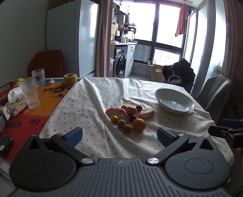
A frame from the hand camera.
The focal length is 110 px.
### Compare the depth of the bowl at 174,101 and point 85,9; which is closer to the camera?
the bowl at 174,101

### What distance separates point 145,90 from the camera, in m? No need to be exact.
~0.61 meters

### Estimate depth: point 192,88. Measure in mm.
~1322 millimeters

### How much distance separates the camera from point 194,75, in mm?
~1241 millimeters

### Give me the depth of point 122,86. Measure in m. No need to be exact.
~0.60 meters

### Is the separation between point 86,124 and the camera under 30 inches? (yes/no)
yes

